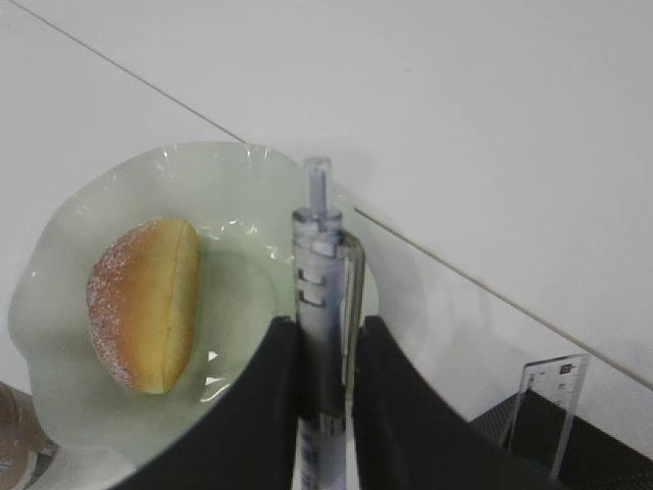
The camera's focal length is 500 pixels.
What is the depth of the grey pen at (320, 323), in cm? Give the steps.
Real size ≈ 1.3 cm
Edge pixels: (299, 324), (358, 322)
Size in pixels = sqrt((358 - 299)^2 + (324 - 322)^2) = 59 px
Distance = focal length * real size / size in pixels = 500 * 1.3 / 59 = 11.0 cm
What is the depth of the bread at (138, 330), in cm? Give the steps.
Real size ≈ 10.6 cm
Edge pixels: (135, 390), (146, 222)
Size in pixels = sqrt((146 - 135)^2 + (390 - 222)^2) = 168 px
Distance = focal length * real size / size in pixels = 500 * 10.6 / 168 = 31.5 cm
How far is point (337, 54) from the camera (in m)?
0.496
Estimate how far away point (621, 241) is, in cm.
39.4
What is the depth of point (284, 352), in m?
0.097
